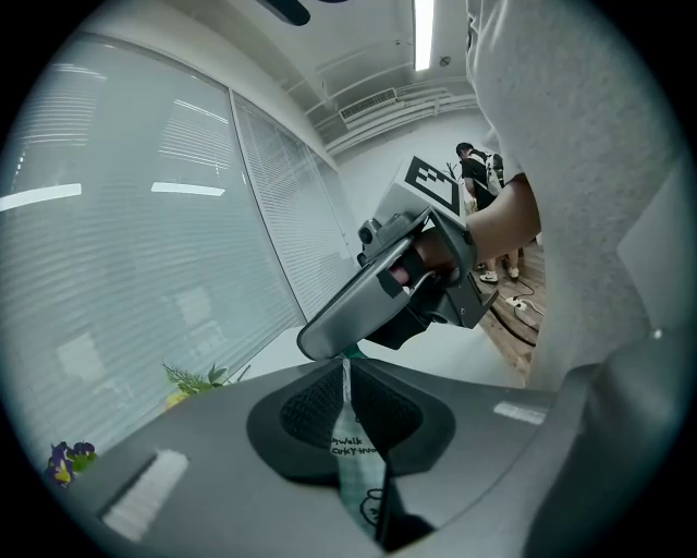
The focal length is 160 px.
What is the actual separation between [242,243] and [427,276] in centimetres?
66.8

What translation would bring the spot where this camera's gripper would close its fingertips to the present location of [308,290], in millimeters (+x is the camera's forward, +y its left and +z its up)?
(751, 223, -19)

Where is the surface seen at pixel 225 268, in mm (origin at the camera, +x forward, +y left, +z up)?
(485, 421, 29)

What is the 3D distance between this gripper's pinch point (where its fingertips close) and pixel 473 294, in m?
0.11

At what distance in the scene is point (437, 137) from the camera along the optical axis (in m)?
2.06

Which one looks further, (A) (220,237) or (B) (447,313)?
(A) (220,237)

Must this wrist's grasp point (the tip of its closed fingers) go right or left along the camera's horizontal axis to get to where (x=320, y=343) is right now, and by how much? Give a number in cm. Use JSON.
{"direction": "left", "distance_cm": 2.5}

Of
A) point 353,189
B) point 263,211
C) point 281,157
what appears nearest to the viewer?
point 263,211

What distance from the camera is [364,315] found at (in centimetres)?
9.8

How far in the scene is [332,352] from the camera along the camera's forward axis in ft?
0.32

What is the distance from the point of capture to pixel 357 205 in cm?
261.7

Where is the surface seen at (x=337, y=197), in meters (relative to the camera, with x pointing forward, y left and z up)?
(1.935, 0.148, 0.994)

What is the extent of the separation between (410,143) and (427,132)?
38.9 centimetres

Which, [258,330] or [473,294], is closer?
[473,294]

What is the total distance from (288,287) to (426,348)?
63.2 centimetres

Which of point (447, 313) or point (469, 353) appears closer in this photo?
point (447, 313)

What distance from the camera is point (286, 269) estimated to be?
74.1 centimetres

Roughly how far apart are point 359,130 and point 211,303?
2.82 meters

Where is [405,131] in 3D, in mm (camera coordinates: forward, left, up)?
(2171, -970, 2493)

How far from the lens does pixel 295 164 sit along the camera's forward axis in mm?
1172

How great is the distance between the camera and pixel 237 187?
59.3 cm

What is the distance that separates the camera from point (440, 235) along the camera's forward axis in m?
0.12

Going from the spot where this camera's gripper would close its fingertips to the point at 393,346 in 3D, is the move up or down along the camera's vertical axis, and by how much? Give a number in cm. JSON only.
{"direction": "down", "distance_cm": 2.7}

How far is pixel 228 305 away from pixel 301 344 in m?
0.52

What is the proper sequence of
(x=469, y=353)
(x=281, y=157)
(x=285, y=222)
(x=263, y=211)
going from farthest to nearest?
(x=281, y=157)
(x=285, y=222)
(x=263, y=211)
(x=469, y=353)

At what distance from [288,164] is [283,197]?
1.363 ft

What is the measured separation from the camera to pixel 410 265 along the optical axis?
12.1cm
